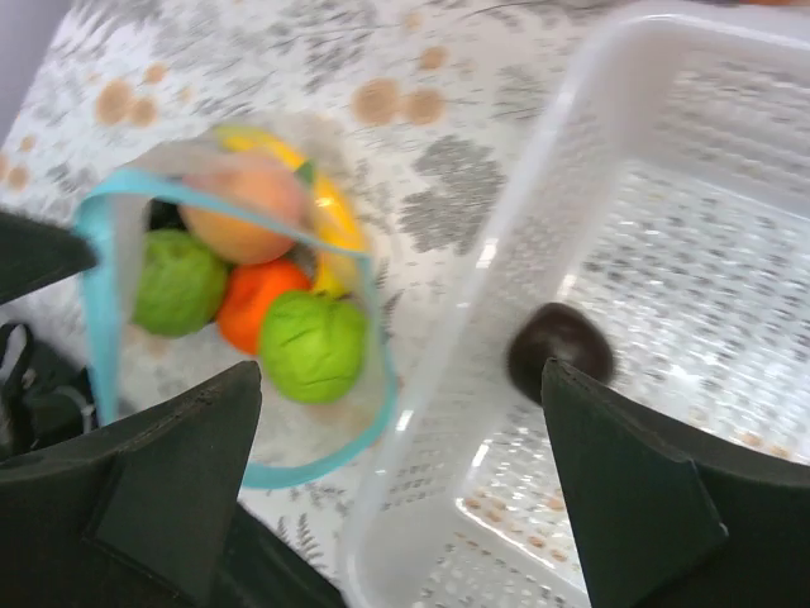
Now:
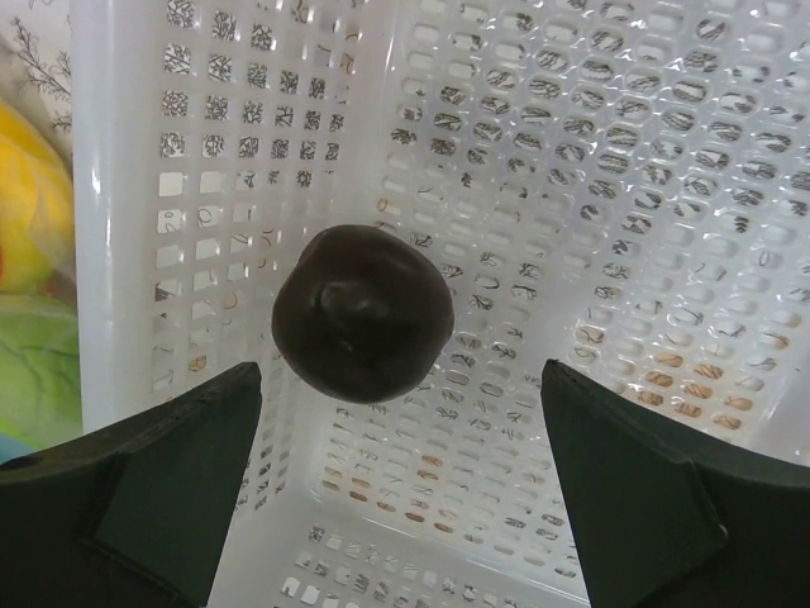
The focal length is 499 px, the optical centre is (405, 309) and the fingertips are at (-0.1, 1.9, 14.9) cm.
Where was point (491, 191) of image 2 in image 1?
[642, 308]
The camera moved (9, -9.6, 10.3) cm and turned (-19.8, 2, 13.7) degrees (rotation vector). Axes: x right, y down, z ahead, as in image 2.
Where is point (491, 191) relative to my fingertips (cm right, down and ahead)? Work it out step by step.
Same point in image 1: (642, 308)
Lens distortion: small
Without the rotation = (642, 308) rotated by (19.8, -2, -13.7) degrees = (611, 71)
Shift in x = 611 - 491 = 120 px
Pixels from centre = 611 - 405 = 206 px
Depth = (focal length * move right - pixels from centre * move ahead) / shift = (499 * 9 - 206 * 10.3) / 120 = (4491 - 2121.8) / 120 = 2369.2 / 120 = 19.7 cm
Right of the camera = (x - centre x) * depth / focal length = (491 - 405) * 19.7 / 499 = 3.4 cm
Down from the camera = (y - centre y) * depth / focal length = (191 - 309) * 19.7 / 499 = -4.7 cm
From the fingertips = (right, down, depth) - fingertips = (3.4, -4.7, 19.7) - (-0.1, 1.9, 14.9) = (3.5, -6.6, 4.8) cm
Is that point where the fingertips would close? no
